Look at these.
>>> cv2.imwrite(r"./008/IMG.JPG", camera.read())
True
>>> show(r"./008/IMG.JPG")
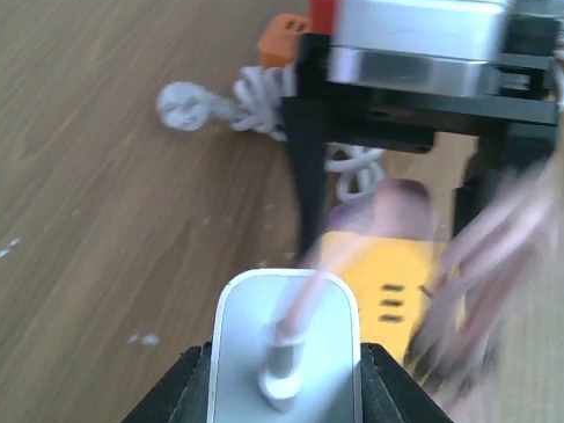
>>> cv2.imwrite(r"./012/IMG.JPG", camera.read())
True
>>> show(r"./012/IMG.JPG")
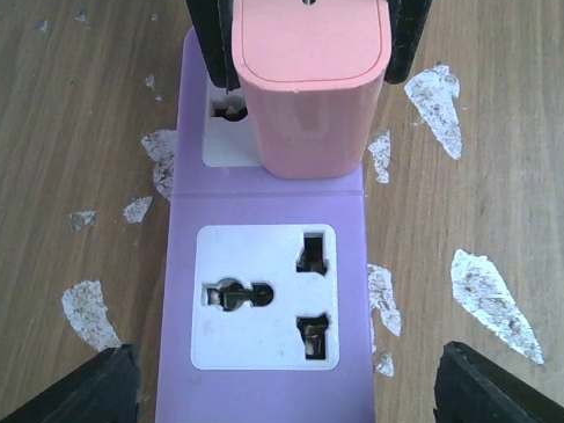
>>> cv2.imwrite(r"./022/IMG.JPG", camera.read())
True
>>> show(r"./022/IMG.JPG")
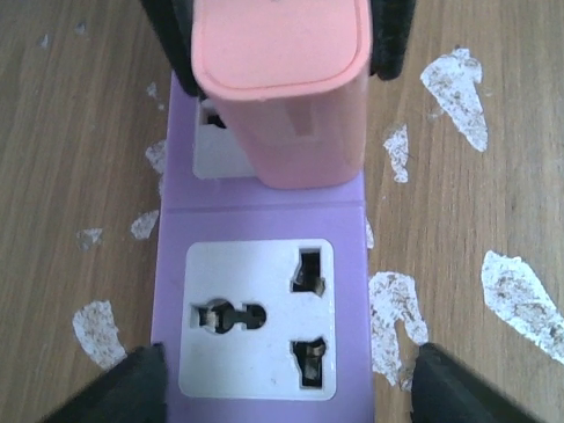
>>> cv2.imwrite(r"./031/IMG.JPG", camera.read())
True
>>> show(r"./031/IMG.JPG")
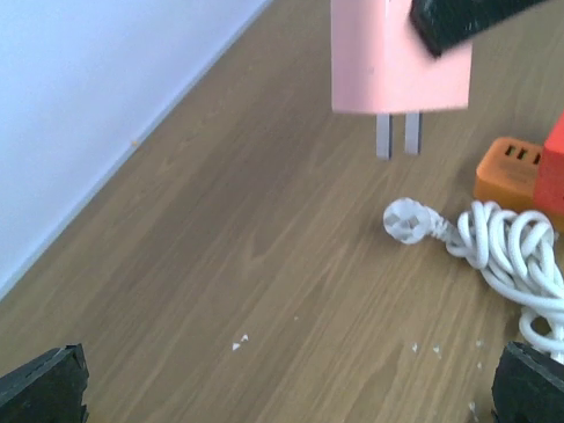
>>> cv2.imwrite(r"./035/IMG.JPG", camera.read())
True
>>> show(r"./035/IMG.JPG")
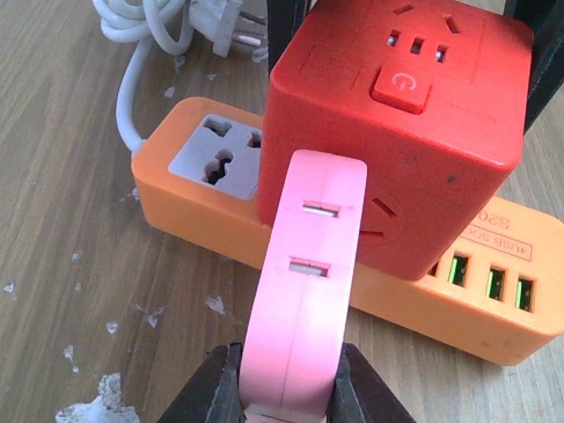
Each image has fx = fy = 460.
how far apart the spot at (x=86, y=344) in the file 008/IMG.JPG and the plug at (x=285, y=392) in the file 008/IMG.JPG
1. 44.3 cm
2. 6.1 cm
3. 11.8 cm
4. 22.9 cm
4
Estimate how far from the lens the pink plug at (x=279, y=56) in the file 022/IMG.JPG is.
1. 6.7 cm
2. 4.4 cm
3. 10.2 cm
1
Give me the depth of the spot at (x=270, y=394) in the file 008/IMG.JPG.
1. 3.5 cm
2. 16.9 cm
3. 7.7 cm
3
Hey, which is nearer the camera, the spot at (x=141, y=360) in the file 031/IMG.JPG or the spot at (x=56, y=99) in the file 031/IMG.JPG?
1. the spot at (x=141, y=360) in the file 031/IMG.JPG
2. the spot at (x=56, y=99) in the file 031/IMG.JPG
1
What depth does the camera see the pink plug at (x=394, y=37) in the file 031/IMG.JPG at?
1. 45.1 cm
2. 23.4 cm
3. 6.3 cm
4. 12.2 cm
4
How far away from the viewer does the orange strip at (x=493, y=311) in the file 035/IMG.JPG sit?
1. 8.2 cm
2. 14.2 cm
2
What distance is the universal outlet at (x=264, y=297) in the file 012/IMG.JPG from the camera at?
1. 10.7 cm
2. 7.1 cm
1
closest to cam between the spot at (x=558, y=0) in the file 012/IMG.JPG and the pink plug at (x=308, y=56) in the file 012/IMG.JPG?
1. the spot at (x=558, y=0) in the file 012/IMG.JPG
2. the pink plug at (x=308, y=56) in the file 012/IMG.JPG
2
